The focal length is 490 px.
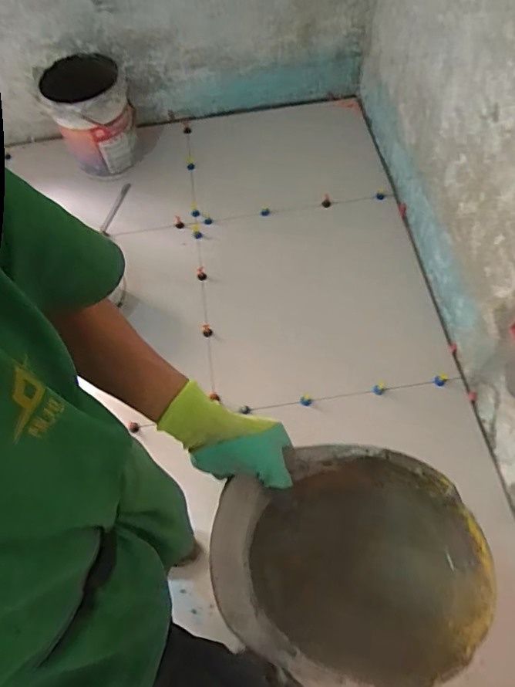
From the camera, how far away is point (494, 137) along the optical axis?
3.570ft

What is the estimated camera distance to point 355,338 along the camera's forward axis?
155.5 centimetres

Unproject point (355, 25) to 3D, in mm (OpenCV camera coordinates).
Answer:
(321, -1037, 1588)

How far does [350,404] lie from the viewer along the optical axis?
1.42 m

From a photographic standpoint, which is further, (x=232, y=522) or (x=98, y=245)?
(x=232, y=522)

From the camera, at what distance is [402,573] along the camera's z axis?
52.7cm

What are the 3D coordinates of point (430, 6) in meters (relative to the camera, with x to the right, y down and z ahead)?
(0.433, -0.841, 1.214)

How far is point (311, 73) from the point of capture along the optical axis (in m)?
1.71

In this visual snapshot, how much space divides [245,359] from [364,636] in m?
1.03

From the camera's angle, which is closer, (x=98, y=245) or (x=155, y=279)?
(x=98, y=245)

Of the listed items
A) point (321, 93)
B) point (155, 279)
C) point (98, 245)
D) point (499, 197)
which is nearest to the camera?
point (98, 245)

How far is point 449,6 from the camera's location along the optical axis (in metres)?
1.15

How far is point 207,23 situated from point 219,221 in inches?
23.27

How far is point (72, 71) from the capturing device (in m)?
1.52

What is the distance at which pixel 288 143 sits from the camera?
1749mm

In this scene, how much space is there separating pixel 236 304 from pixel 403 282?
55.6cm

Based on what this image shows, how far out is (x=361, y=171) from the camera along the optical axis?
69.00 inches

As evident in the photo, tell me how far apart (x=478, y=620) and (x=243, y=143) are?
165.0 cm

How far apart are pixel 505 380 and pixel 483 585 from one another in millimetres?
892

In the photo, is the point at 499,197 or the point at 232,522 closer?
the point at 232,522

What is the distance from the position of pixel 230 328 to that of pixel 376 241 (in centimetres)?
59.3

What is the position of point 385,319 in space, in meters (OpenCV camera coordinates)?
(0.415, -0.076, 1.570)

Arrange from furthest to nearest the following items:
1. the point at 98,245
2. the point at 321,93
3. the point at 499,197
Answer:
the point at 321,93, the point at 499,197, the point at 98,245
